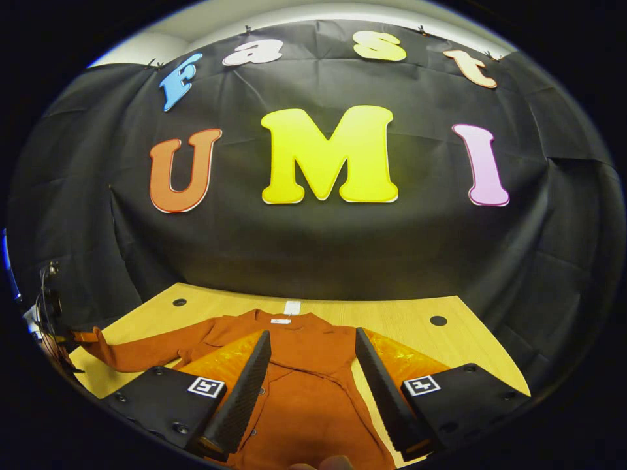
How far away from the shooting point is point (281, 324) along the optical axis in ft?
1.75

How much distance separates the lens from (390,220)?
533 mm

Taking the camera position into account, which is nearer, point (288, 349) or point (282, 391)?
point (282, 391)

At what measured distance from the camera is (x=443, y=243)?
1.768ft

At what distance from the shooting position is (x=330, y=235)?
22.31 inches

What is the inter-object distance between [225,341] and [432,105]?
0.98m

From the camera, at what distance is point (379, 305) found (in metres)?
0.61

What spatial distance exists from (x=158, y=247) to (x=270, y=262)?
47.9 centimetres

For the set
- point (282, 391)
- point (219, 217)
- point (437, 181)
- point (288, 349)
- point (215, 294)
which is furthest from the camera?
point (215, 294)

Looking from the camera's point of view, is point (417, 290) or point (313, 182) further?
point (417, 290)

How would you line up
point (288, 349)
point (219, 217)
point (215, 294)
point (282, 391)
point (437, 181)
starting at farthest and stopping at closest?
point (215, 294)
point (219, 217)
point (437, 181)
point (288, 349)
point (282, 391)

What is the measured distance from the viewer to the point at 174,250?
64.2 centimetres

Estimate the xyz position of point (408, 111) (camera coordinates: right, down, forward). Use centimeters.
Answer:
(28.1, -42.0, 47.3)

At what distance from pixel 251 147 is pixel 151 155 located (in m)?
0.44

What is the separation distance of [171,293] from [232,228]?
0.44 metres

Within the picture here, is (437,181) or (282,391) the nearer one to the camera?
(282,391)

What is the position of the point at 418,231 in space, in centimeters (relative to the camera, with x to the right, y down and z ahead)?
(29.3, -1.3, 53.4)

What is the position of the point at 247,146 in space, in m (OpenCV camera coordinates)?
(-0.190, -0.292, 0.538)

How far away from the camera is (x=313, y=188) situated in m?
0.54

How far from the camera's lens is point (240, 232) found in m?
0.60

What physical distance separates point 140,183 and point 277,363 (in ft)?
2.73

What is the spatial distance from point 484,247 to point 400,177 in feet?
1.31

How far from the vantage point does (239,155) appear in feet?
1.79
